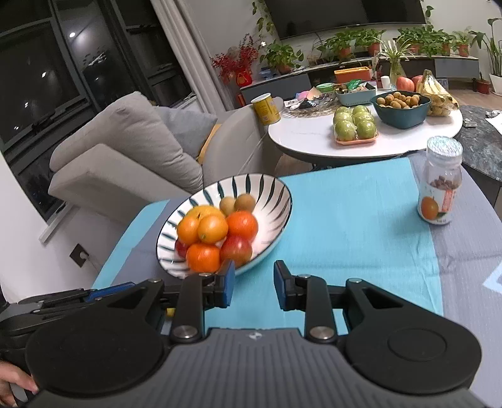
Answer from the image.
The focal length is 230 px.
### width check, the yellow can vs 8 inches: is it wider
no

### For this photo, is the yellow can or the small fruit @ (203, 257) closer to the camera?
the small fruit

